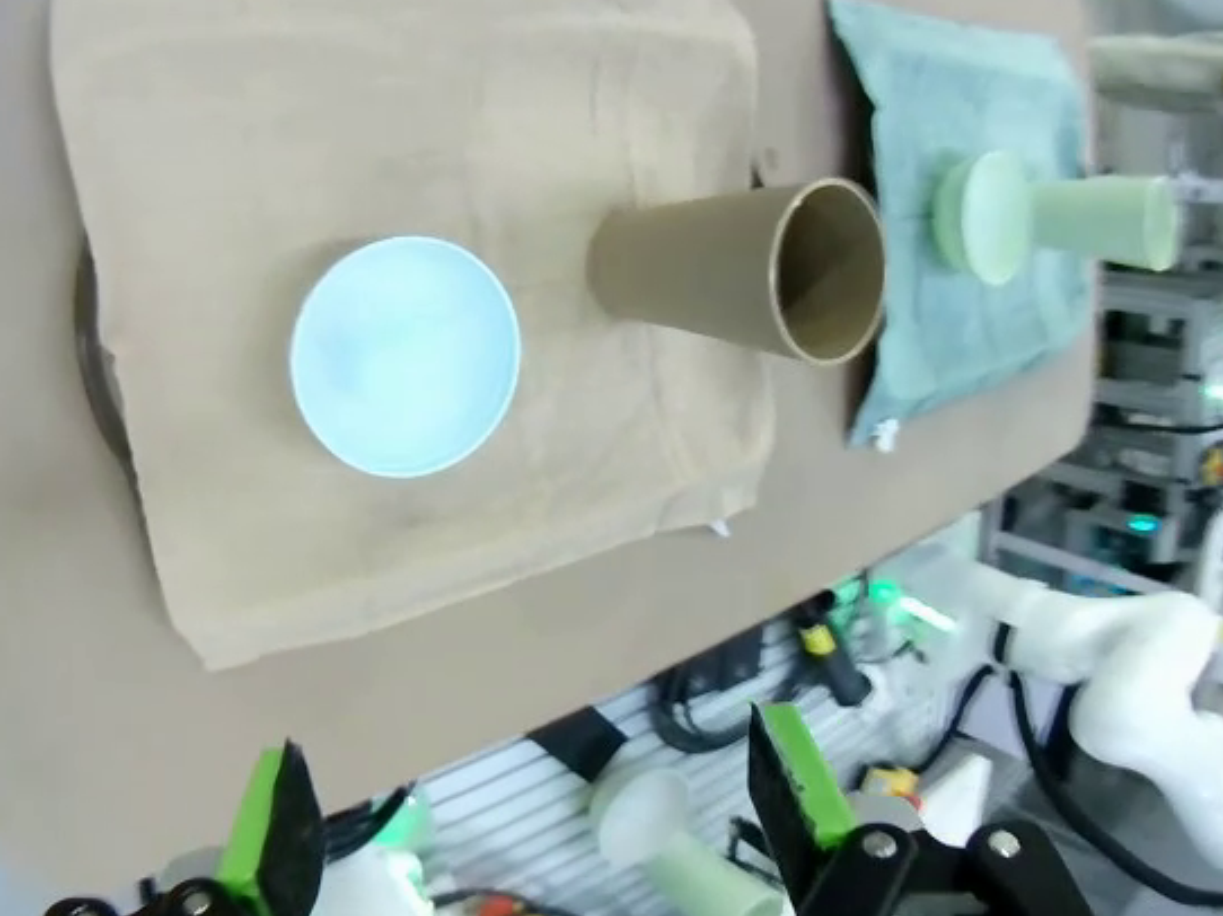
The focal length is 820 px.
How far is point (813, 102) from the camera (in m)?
0.557
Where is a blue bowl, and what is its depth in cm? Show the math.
Pixel: (407, 332)
Edge pixels: (405, 238), (405, 477)
Span in pixels = 477 - 238 = 239 px
True span ~ 11.5 cm
Depth = focal length * true span / span in pixels = 820 * 11.5 / 239 = 39.5 cm
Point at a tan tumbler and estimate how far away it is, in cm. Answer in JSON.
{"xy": [772, 267], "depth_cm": 34.1}
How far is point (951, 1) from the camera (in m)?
0.627
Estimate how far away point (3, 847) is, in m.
0.342
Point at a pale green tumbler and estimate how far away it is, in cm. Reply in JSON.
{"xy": [1113, 219], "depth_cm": 61.7}
